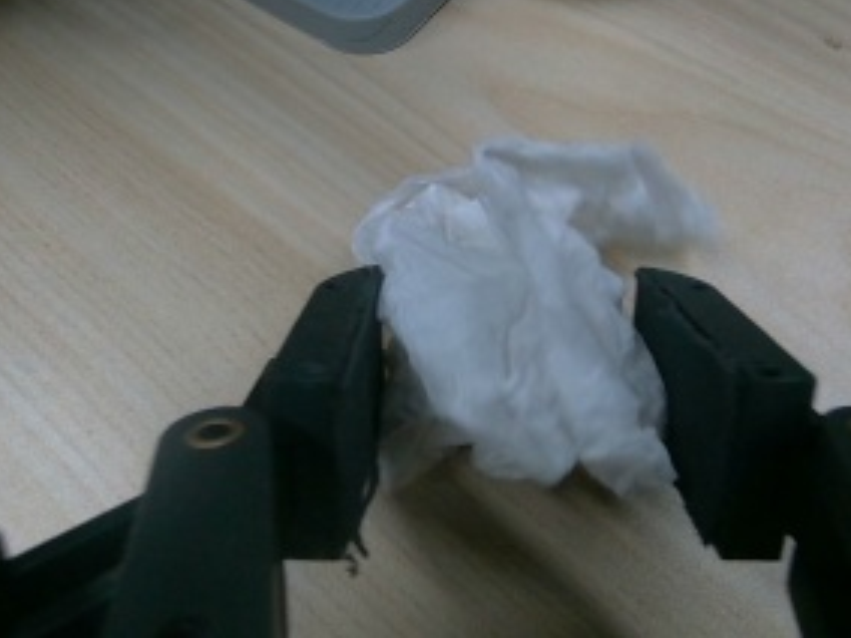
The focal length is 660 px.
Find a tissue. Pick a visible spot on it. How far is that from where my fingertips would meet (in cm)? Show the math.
Where the fingertips would meet: at (504, 314), depth ≈ 11.2 cm
Tissue: at (524, 323), depth ≈ 8.7 cm
Ahead = object depth - fingertip depth = 8.7 - 11.2 = -2.5 cm
Right of the fingertips ≈ 0.1 cm
Down from the fingertips ≈ 0.0 cm
Distance = √(ahead² + right² + down²) = √((-2.5)² + 0.1² + 0.0²) = 2.5 cm
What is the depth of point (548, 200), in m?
0.099
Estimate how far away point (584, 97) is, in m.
0.136
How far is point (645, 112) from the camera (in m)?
0.134
